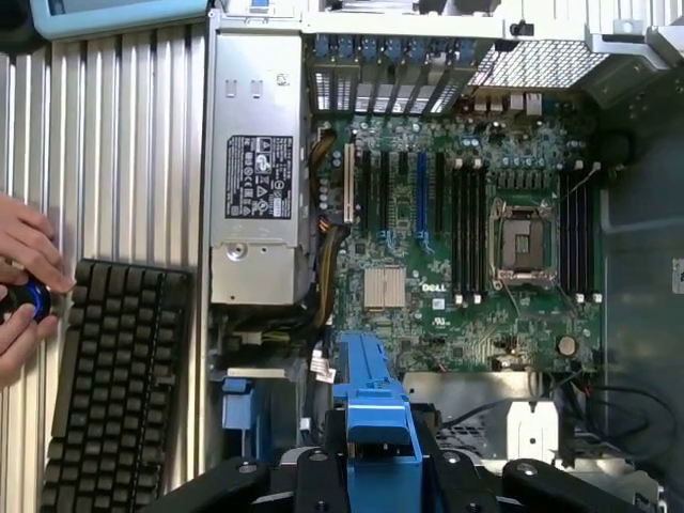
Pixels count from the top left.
Answer this for the image: the surface at (239, 404) closer to the camera than the surface at (591, 250)? True or false?
true
Estimate how far from the lens the surface at (271, 482) is. Round it. Say it as you would aloud.
nine centimetres
Estimate the distance between the camera and the surface at (483, 227). Round it. Say it as you would aloud.
forty-seven centimetres
the depth at the surface at (449, 320)? Round it. Say it as you would aloud.
forty-seven centimetres
Find the distance between the surface at (157, 283) and the camera. Round it. Say it as you would aloud.
forty-six centimetres
How far back from the lens is the surface at (363, 324)? Round it. Say it as you would aloud.
forty-seven centimetres
I need the actual distance from the surface at (591, 250) to the surface at (449, 320), not the on-screen one. Round it. Say it as you would aloud.
eighteen centimetres
Could you work out the distance between the surface at (271, 482) and the surface at (239, 404)? Round it. Say it as you would aloud.
twenty-five centimetres
